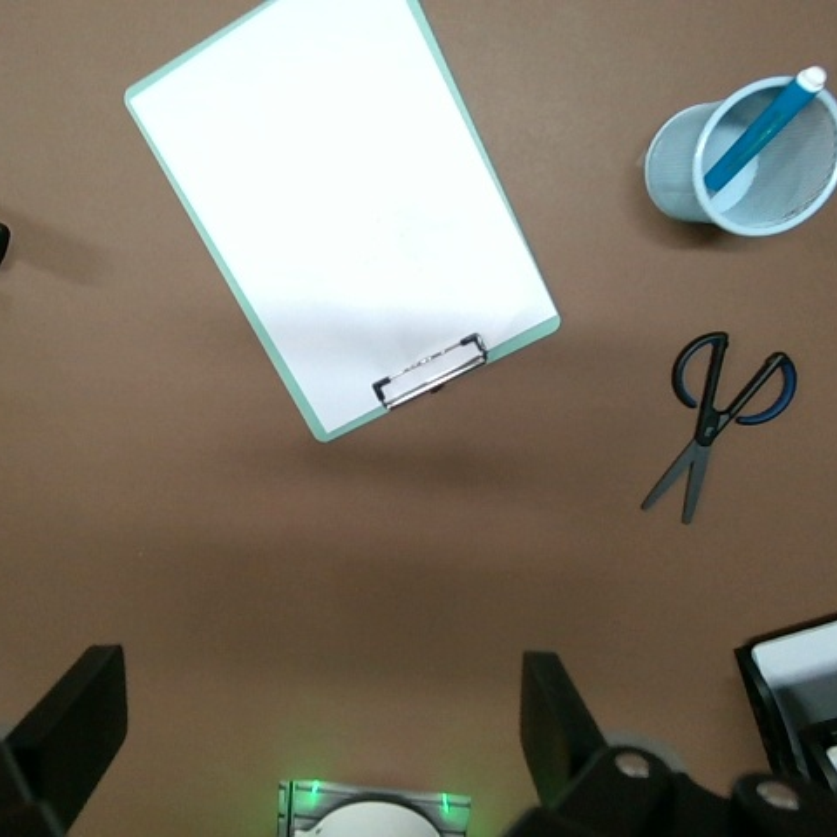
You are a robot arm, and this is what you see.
Question: sideways offset the slim bright-blue marker at (766, 128) vs gripper
Measure in centimeters. Just the number. Count right as positive.
Answer: 25.1

Question: wrist view, how much up or down to line the jaws with the slim bright-blue marker at (766, 128), in centimeters? Just the number. Count down as positive.
Answer: -20.8

